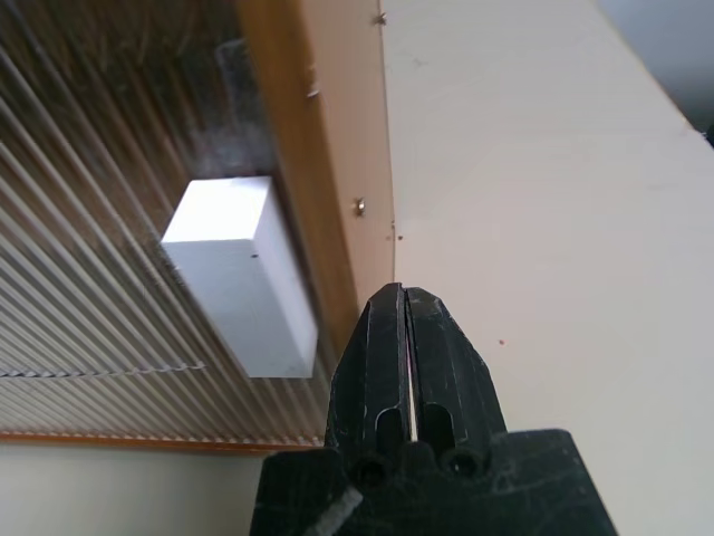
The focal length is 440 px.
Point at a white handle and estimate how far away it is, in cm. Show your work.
Pixel: (242, 275)
Edges: (195, 297), (297, 264)
Span in the image = √((297 - 195)² + (297 - 264)²) = 107 px
Real span ≈ 2.1 cm
Distance from the camera = focal length × real span / span in the image = 440 × 2.1 / 107 = 8.6 cm
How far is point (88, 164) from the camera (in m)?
0.085
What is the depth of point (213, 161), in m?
0.080
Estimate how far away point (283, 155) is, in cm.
7.7
